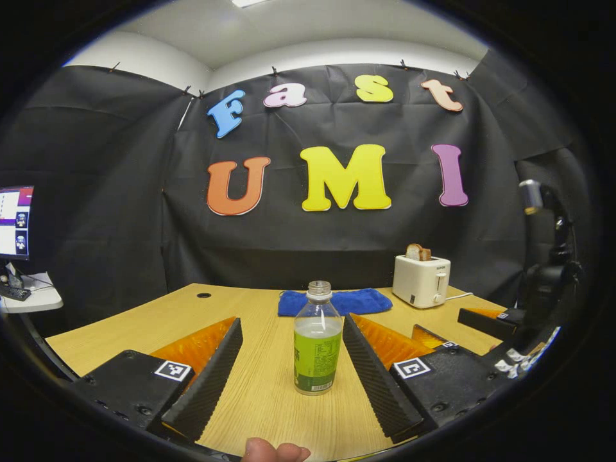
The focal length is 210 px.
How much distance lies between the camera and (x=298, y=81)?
0.802 meters

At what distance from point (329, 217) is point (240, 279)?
17.27 inches

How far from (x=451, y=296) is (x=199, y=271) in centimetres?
98.7

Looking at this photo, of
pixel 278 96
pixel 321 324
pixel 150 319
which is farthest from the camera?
pixel 278 96

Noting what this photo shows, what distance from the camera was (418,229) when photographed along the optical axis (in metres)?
0.691

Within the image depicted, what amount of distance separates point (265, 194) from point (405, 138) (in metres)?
0.646

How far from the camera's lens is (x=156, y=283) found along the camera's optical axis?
2.324 ft

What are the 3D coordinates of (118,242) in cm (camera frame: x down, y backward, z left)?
(4.4, -55.1, 74.7)

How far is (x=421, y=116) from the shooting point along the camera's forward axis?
0.695 meters

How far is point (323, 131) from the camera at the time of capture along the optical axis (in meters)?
0.754

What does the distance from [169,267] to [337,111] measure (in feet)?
3.580

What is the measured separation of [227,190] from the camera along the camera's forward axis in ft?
2.590

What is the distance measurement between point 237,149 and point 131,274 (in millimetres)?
777

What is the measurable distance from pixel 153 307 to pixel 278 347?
0.395m

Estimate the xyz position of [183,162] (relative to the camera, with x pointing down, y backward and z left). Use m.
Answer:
(-0.389, -0.819, 0.598)

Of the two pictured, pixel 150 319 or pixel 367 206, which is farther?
pixel 367 206

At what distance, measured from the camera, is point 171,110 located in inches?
30.26

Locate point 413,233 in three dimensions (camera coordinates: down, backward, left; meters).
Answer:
(0.010, -0.693, -0.394)

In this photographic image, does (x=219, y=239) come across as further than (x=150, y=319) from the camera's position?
Yes

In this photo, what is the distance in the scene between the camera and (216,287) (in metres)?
0.713

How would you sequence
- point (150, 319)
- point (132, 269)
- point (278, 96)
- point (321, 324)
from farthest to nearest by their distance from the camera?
point (278, 96) → point (132, 269) → point (150, 319) → point (321, 324)

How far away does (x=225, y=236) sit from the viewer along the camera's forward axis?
2.509 feet

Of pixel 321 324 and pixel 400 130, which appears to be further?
pixel 400 130
